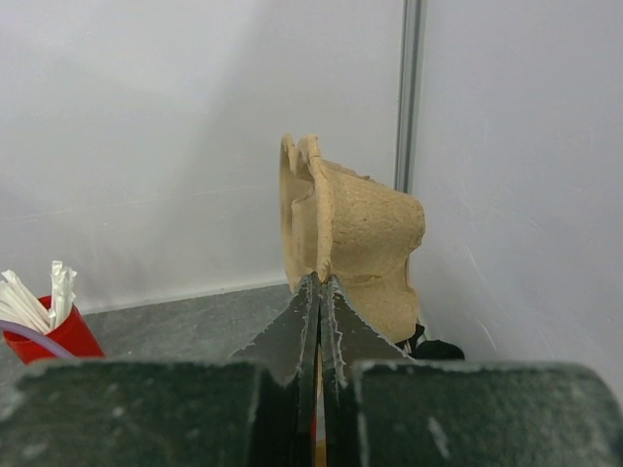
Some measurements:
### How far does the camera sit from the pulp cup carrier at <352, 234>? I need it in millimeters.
146 millimeters

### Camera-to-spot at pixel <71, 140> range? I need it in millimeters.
734 millimeters

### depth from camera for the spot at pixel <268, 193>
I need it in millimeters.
842 millimeters

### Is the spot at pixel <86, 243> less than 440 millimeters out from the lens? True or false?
false

